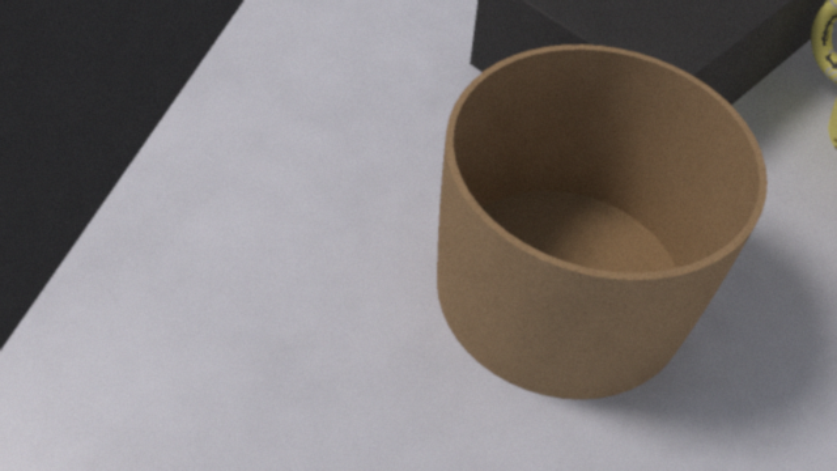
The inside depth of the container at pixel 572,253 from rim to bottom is 84 mm.
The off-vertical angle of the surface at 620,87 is 1 deg.
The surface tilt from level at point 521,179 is 87 deg.
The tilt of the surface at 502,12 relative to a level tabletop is 90 deg.
